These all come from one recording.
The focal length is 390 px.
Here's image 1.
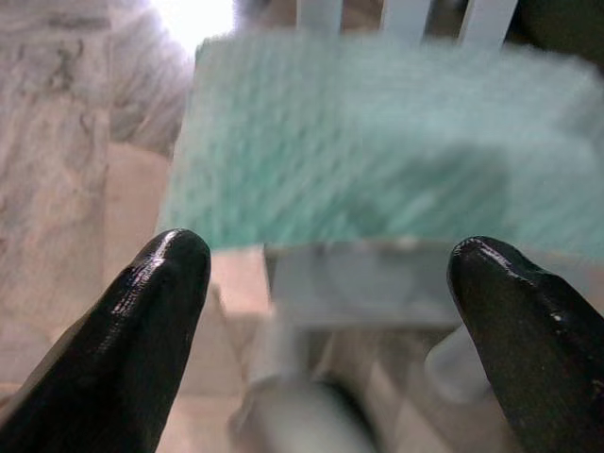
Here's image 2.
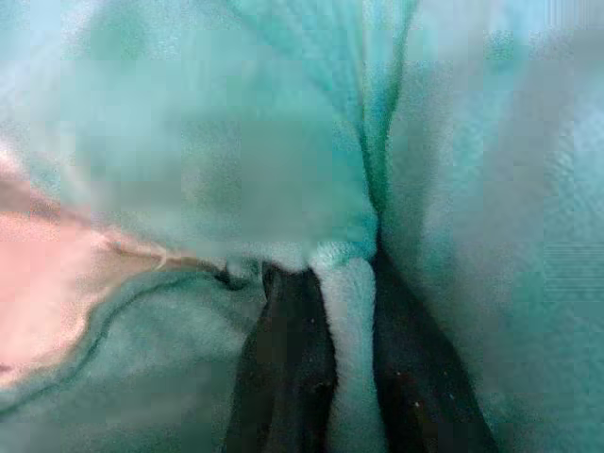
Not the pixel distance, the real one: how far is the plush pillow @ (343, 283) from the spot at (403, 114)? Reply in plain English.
3.7 centimeters

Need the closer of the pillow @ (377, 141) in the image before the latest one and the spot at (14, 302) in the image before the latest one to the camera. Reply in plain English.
The closer one is the pillow @ (377, 141) in the image before the latest one.

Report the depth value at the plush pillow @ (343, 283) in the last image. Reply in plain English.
Roughly 6.7 centimeters from the viewpoint.

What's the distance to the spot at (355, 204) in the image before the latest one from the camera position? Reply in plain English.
Close to 31.4 centimeters.

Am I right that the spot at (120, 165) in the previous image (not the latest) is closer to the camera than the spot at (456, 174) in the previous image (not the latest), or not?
Nope

